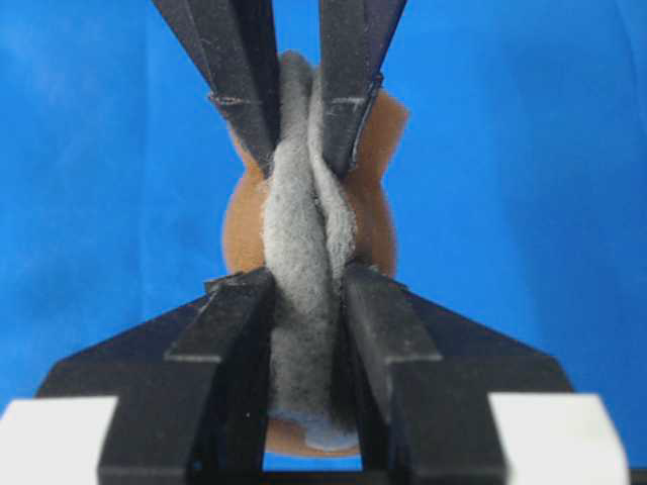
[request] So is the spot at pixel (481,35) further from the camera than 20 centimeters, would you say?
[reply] Yes
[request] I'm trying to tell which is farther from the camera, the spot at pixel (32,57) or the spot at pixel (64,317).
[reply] That would be the spot at pixel (32,57).
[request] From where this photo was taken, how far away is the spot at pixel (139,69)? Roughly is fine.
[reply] Somewhere near 41 centimeters.
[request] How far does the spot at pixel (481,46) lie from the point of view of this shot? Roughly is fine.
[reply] Depth: 41 centimeters.
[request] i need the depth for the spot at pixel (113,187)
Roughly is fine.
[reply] The camera is 37 centimeters from the spot at pixel (113,187).
